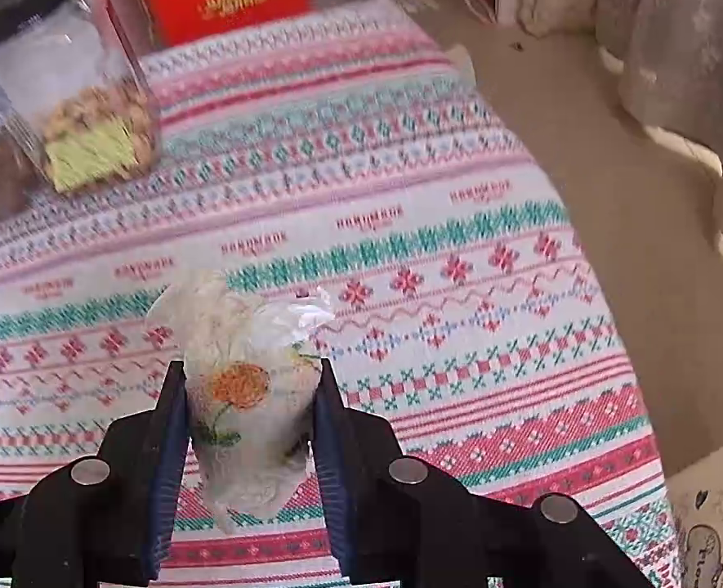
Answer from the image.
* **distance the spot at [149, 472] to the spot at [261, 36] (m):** 0.407
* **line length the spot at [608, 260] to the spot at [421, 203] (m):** 0.393
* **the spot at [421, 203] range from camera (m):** 0.301
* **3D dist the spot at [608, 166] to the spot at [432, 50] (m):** 0.399
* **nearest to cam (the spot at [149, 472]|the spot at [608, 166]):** spot at [149, 472]
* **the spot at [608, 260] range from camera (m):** 0.580
